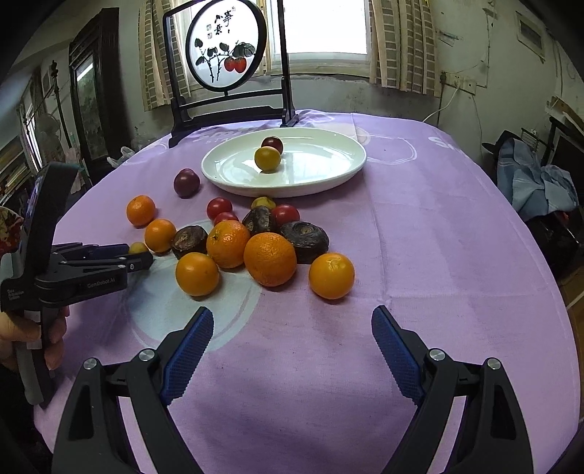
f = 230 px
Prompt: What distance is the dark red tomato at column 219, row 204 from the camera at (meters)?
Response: 0.240 meters

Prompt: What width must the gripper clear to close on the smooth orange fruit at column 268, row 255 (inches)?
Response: 1.6 inches

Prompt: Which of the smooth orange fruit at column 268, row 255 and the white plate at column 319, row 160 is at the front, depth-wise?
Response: the smooth orange fruit

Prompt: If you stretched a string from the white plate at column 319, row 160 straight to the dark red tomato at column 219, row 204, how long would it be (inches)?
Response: 7.4 inches

